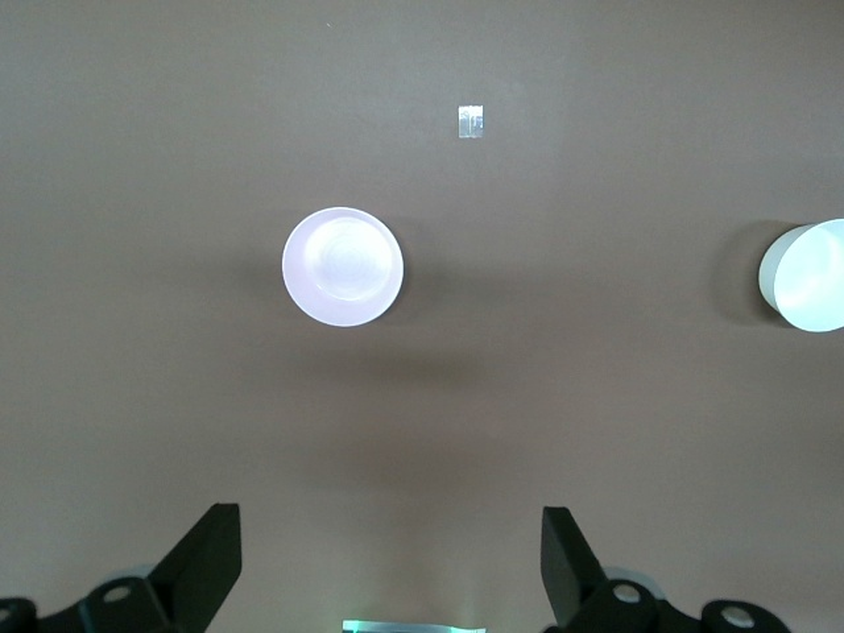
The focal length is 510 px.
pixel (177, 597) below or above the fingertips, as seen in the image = below
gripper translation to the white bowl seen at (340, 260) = 82 millimeters left / 94 millimeters up / 394 millimeters forward
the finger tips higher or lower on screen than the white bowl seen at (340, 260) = lower
